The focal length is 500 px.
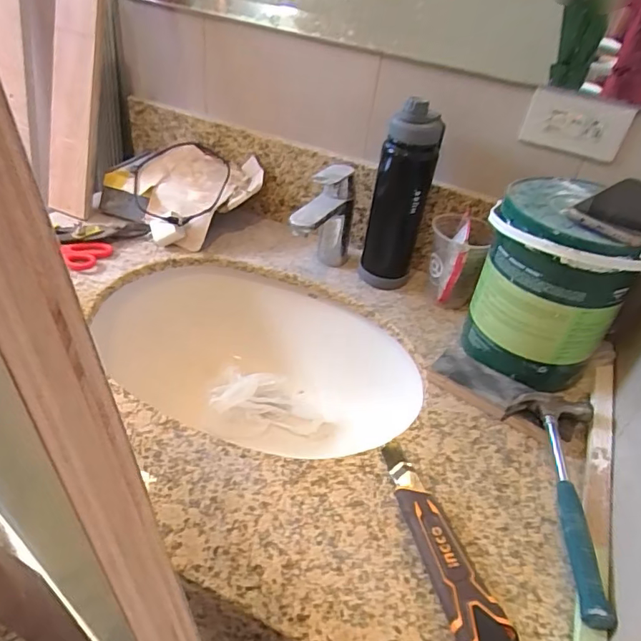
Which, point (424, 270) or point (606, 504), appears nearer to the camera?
point (606, 504)

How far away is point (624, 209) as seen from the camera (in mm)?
640

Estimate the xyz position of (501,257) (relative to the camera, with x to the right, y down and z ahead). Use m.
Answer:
(0.213, -0.074, 0.591)

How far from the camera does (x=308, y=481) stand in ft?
1.655

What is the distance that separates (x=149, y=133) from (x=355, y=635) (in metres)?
0.879

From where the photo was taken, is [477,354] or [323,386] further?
[323,386]

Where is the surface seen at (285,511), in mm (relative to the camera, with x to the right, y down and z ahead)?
(-33, 181, 478)

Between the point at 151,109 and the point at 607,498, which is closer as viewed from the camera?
the point at 607,498

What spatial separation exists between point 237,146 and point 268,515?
62.8 centimetres

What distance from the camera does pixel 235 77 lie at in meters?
0.827

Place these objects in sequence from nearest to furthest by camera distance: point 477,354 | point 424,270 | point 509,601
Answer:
1. point 509,601
2. point 477,354
3. point 424,270

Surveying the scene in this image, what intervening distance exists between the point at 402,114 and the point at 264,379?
414 millimetres

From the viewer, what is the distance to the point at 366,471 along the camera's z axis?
0.522 metres

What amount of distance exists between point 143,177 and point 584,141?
0.662 m

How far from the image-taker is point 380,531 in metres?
0.472

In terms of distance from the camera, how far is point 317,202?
2.397ft

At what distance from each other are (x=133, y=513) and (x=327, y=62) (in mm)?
749

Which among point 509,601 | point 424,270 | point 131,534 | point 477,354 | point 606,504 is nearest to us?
point 131,534

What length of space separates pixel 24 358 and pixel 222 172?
2.597 feet

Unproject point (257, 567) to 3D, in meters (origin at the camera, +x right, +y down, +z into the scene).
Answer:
(-0.054, 0.213, 0.433)

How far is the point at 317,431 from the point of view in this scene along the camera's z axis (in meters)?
0.783

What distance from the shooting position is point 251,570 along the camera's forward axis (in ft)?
1.412

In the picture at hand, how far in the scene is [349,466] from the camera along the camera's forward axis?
524mm
